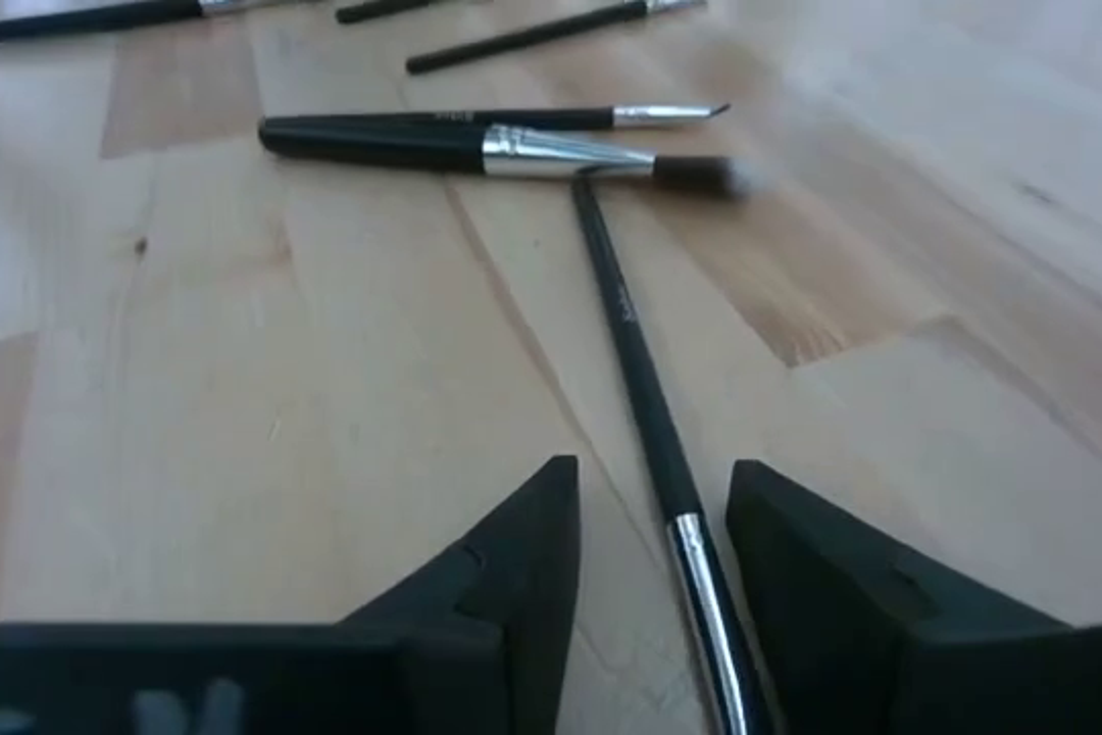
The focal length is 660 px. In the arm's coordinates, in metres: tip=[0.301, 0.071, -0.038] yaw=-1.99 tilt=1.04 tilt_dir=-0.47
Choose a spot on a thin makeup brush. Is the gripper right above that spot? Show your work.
Thin makeup brush: at (643, 419)
Where the gripper would land: (645, 522)
Error right in the picture ≈ 0.000 m
Error up in the picture ≈ 0.021 m
Picture right, in the arm's axes = (cos(yaw), sin(yaw)) = (cos(-1.99), sin(-1.99)) = (-0.407, -0.913)
Picture up, in the arm's axes = (-sin(yaw), cos(yaw)) = (0.913, -0.407)
Move = error right × picture right + error up × picture up = 0.000 × (-0.407, -0.913) + 0.021 × (0.913, -0.407) = (0.019, -0.009) m
New position = tip + move = (0.301, 0.071) + (0.019, -0.009) = (0.320, 0.062) m
Length of the move = √(0.019² + (-0.009)²) = 0.021 m
Lined up (within 0.02 m)? 0.021 ≥ 0.02, so no
